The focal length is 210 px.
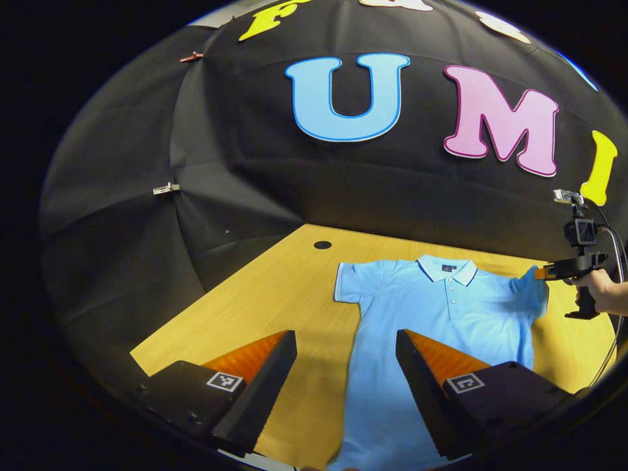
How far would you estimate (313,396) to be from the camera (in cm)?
20.4

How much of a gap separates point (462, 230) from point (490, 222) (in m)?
0.092

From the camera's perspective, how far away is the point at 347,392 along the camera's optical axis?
0.204 meters

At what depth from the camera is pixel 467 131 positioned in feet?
1.081

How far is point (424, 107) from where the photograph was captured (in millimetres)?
351

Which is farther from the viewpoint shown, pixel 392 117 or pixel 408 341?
pixel 392 117

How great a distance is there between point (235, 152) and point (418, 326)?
75.0cm

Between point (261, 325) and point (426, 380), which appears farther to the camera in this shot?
point (261, 325)

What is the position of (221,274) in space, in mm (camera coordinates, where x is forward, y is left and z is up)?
(772, 376, -171)

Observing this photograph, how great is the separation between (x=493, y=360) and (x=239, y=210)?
2.735ft

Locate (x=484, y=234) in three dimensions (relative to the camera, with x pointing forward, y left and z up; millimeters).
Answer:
(467, -496, 7)

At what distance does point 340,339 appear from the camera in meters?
0.299

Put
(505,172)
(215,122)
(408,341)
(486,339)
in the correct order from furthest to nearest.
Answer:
(215,122), (505,172), (486,339), (408,341)

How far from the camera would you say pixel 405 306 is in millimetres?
346

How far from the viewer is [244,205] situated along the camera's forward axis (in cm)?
71.1

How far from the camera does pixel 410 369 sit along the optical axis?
0.312 ft

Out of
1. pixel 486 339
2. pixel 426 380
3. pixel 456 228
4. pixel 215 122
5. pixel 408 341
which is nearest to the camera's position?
pixel 426 380

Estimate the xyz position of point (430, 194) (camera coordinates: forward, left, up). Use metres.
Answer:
(0.484, -0.305, 0.127)

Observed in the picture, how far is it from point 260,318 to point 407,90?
0.640 metres

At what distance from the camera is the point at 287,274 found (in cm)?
47.8

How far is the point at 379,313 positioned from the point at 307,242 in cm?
34.2

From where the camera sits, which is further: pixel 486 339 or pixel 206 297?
pixel 206 297

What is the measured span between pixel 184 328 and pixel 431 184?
2.234 feet
